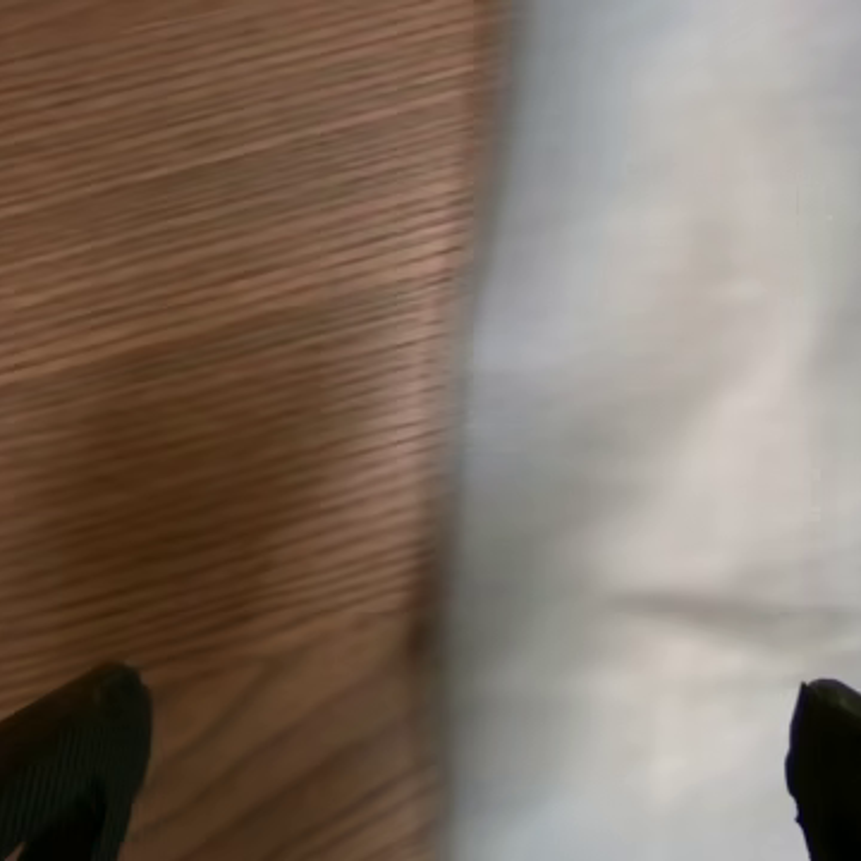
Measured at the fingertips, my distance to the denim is 0.180 m.
